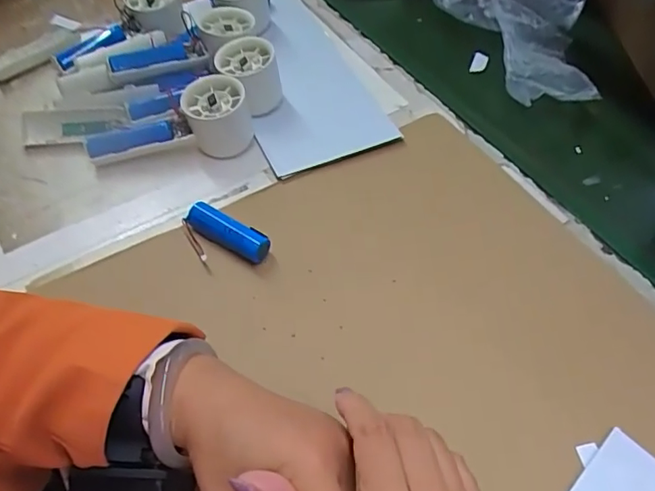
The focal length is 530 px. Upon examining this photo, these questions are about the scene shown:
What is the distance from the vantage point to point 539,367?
536 millimetres

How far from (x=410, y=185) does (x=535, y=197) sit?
121mm

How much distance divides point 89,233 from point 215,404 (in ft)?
0.779

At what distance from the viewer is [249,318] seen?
0.409 m

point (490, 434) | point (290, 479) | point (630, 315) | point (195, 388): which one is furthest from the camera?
point (490, 434)

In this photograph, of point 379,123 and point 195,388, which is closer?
point 195,388

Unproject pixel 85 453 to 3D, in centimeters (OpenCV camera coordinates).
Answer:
(-13.5, 11.6, 29.7)

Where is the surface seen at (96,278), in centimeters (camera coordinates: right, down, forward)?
(-18.7, 2.6, 43.1)

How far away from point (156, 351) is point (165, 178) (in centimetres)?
21.6

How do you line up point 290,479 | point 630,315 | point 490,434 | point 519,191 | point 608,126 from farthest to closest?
point 608,126 → point 490,434 → point 519,191 → point 630,315 → point 290,479

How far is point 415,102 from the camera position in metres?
0.564

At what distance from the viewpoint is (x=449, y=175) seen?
1.759 feet

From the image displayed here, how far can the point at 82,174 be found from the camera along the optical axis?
1.587 ft

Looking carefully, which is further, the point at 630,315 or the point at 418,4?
the point at 418,4

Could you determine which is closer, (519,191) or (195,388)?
(195,388)

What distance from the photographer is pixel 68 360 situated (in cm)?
28.9

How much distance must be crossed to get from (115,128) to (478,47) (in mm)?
413

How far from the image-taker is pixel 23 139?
0.498 meters

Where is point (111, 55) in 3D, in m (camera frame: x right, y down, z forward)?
(-0.216, -0.190, 0.533)

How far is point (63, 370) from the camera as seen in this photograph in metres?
0.288

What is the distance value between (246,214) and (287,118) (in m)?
0.113

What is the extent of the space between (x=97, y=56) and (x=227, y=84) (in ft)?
0.513

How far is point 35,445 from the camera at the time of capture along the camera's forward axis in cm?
29.9
